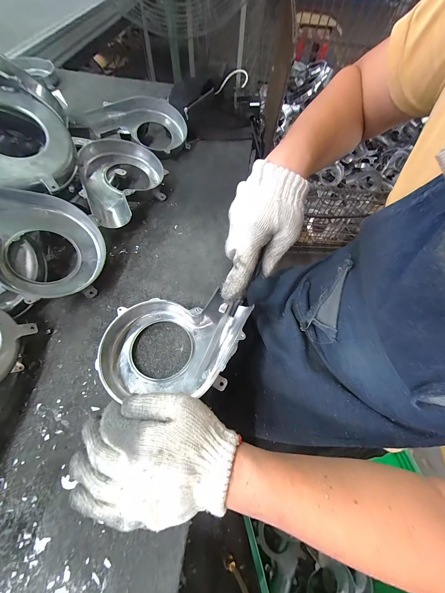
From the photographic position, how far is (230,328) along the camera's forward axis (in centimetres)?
33.6

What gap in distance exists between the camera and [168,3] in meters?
0.903

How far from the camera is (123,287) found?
0.358m

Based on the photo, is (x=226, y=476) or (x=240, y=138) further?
(x=240, y=138)

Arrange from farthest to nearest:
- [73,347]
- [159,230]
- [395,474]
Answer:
[159,230], [73,347], [395,474]

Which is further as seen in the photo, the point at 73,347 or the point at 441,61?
the point at 73,347

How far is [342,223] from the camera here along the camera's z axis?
3.708 ft

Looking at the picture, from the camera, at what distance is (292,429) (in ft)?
1.200

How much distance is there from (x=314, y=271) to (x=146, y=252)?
31.1cm

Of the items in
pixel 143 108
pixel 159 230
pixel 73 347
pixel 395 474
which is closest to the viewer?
pixel 395 474

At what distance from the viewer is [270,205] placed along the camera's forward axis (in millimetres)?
258

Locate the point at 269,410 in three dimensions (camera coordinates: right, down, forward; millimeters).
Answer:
(81, 198, 389)

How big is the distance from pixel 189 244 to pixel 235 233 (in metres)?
0.142

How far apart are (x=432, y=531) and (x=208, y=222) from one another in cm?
47.6

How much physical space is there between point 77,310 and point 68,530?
250mm

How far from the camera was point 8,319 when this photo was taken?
283 mm

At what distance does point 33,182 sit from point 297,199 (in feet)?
1.243

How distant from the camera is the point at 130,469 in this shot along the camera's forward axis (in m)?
0.200

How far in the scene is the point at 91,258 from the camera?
0.361 metres

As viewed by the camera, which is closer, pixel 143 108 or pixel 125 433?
pixel 125 433

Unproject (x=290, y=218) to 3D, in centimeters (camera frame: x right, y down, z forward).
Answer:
(8.0, -9.2, 26.5)

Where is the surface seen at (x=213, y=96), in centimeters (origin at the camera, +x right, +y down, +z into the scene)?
(-2.4, -53.2, 59.7)

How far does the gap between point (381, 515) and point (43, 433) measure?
1.175ft
